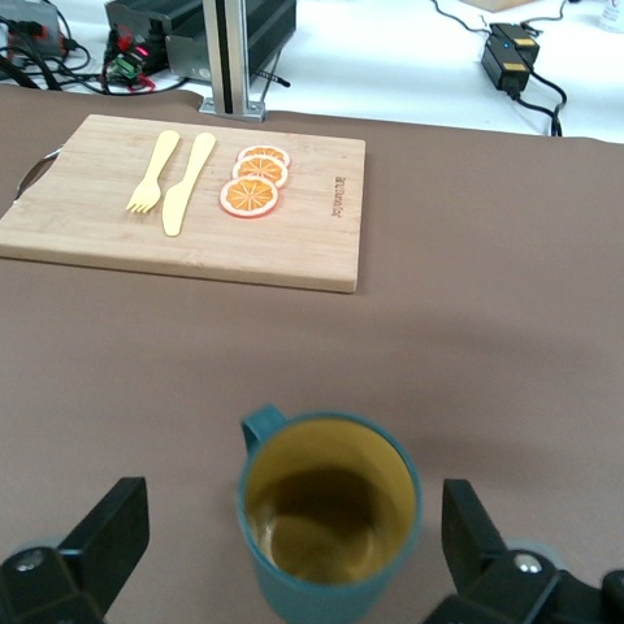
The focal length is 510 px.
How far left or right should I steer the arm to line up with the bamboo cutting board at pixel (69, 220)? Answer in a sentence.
Lining my fingers up with the bamboo cutting board at pixel (69, 220) takes a sideways move of 22.6 cm left.
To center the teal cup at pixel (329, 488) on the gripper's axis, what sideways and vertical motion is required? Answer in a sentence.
The alignment correction needed for the teal cup at pixel (329, 488) in the end effector's frame is 1.2 cm right and 4.6 cm down.
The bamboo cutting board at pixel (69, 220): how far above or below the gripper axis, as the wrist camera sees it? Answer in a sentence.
In the eye-in-hand camera, the up/down gap between the gripper's aim and the bamboo cutting board at pixel (69, 220) is 12.5 cm up.
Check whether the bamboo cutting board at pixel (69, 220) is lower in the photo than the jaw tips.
No.
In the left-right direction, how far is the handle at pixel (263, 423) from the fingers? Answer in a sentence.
Laterally, the handle at pixel (263, 423) lies away from the gripper tips by 2.3 cm left.
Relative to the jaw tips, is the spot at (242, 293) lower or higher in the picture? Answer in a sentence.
In the picture, the spot at (242, 293) appears higher than the jaw tips.
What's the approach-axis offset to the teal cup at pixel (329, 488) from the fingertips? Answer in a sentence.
The gripper's remaining advance to be level with the teal cup at pixel (329, 488) is 12.0 cm.
